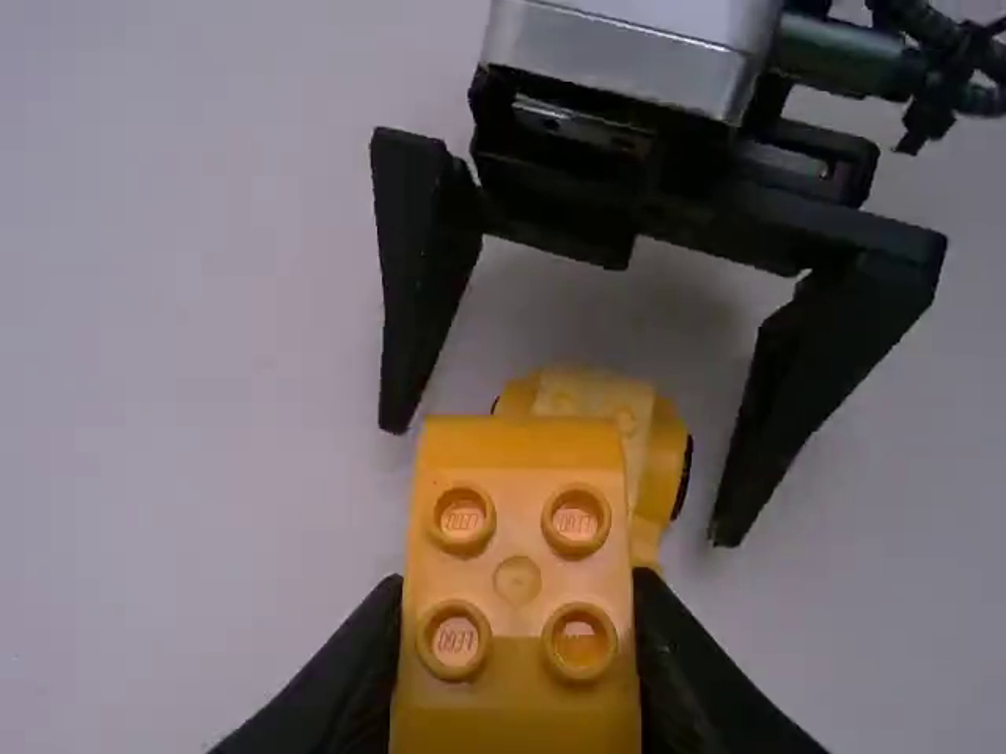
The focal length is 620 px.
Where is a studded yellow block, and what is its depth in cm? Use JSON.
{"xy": [519, 643], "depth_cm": 7.9}
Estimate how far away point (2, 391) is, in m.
0.218
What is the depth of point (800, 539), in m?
0.190
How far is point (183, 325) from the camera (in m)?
0.234
